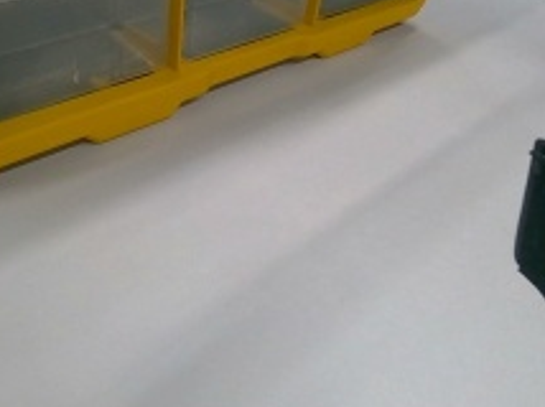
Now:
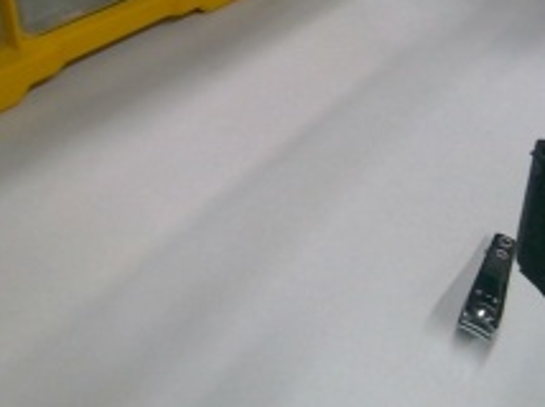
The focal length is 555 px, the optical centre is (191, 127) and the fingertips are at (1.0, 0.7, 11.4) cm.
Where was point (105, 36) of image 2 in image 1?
[243, 68]
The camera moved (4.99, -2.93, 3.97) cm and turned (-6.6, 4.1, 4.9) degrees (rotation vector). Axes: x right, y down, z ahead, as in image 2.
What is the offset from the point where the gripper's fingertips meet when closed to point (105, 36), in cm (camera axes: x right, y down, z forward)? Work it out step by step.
Match in image 1: (243, 68)
Lens distortion: small
Without the rotation = (243, 68) rotated by (6.6, -4.1, -4.9) degrees = (196, 0)
Shift in x = 196 − 105 = 91 px
Pixels from centre = 196 − 191 = 5 px
Depth = (focal length × move right − pixels from centre × move ahead) ÷ shift = (555 × 4.99 − 5 × 3.97) ÷ 91 = (2769.45 − 19.85) ÷ 91 = 2749.6 ÷ 91 = 30.2 cm
Right of the camera = (x − centre x) × depth ÷ focal length = (105 − 191) × 30.2 ÷ 555 = -4.7 cm
Down from the camera = (y − centre y) × depth ÷ focal length = (36 − 127) × 30.2 ÷ 555 = -5.0 cm
Offset = (right, down, depth) − fingertips = (-4.7, -5.0, 30.2) − (1.0, 0.7, 11.4) = (-5.7, -5.7, 18.8) cm
If I closed now, would that point be between the fingertips? no
